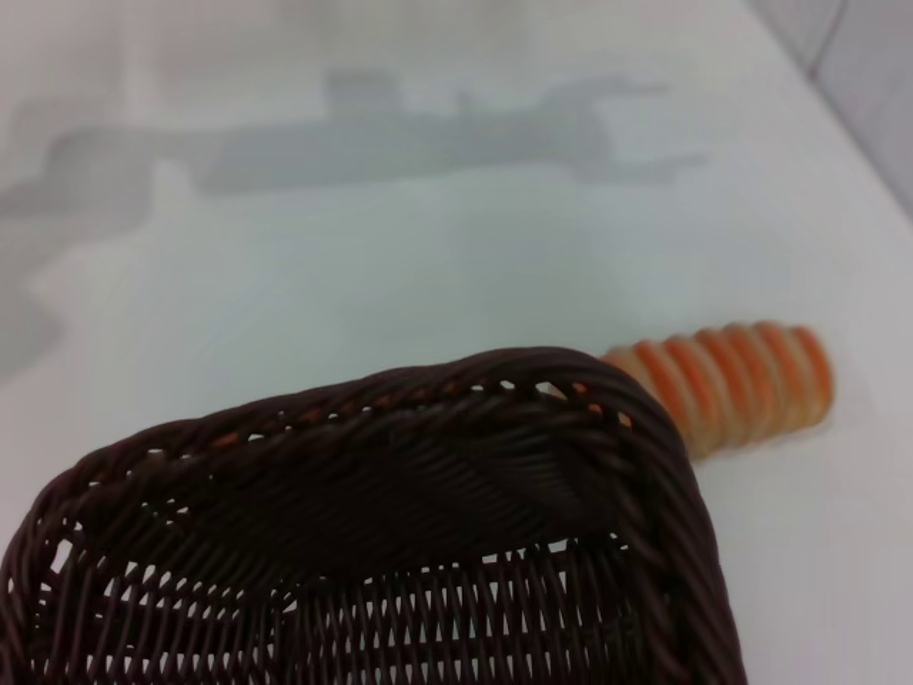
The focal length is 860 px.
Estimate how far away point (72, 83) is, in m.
0.551
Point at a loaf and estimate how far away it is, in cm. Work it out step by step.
Pixel: (728, 383)
Endpoints: (710, 328), (737, 446)
Size in pixels = sqrt((737 - 710)**2 + (446 - 328)**2) = 121 px
Actual size ~ 5.9 cm
Distance from the camera = focal length * actual size / size in pixels = 860 * 5.9 / 121 = 41.9 cm
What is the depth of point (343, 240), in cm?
49.4
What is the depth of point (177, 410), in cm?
42.4
